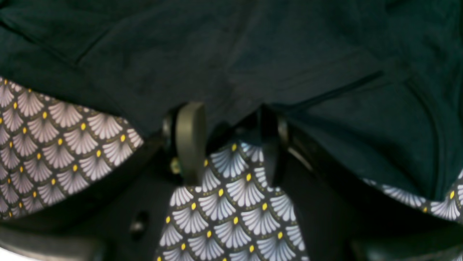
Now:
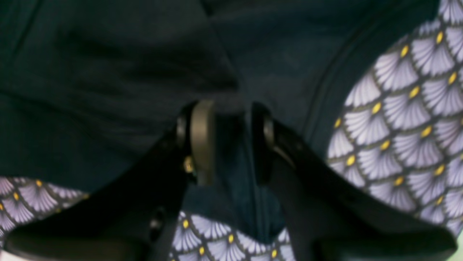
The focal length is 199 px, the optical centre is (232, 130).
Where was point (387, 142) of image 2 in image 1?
out of view
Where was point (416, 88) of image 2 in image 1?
out of view
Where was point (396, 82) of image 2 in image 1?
out of view
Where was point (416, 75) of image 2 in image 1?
out of view
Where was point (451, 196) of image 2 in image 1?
out of view
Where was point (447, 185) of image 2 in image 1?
out of view
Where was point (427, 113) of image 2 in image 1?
out of view
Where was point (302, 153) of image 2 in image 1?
on the gripper
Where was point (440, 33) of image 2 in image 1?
out of view
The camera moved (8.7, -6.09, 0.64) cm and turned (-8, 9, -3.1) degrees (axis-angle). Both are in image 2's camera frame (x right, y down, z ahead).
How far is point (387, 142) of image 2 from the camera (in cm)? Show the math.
Same point in image 1: out of view, so can't triangulate
Depth ≈ 14.9 cm
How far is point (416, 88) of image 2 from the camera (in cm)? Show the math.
Same point in image 1: out of view, so can't triangulate
Depth ≈ 14.1 cm
